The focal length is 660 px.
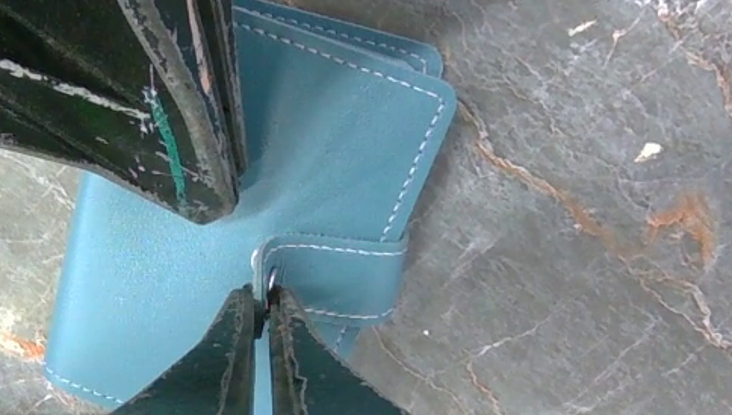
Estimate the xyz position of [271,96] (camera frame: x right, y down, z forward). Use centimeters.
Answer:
(-2.1, -2.4, 14.2)

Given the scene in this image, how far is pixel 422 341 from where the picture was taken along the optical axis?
176 mm

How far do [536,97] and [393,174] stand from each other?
40 millimetres

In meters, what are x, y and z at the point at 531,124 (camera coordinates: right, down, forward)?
(0.038, -0.019, 0.161)

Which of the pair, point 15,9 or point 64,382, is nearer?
point 15,9

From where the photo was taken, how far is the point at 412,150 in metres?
0.145

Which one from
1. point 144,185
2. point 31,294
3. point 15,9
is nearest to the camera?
point 15,9

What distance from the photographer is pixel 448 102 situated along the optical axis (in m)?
0.143

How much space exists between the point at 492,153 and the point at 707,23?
52mm

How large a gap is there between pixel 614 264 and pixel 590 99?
0.136 feet

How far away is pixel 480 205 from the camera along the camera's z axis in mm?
166

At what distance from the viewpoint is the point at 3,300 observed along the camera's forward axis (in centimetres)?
17.2

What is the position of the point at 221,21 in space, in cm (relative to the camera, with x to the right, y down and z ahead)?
(-2.4, -3.1, 10.8)

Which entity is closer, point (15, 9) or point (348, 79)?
point (15, 9)

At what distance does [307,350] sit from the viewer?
4.04 inches

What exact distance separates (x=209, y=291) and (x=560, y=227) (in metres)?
0.087

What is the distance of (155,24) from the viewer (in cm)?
8.4

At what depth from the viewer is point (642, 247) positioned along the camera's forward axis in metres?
0.169

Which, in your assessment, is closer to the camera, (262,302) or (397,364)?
(262,302)

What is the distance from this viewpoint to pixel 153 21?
0.083 meters

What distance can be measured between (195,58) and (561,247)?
107 millimetres

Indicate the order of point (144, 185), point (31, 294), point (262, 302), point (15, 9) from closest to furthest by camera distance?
point (15, 9), point (144, 185), point (262, 302), point (31, 294)

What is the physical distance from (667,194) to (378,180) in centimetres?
7.0
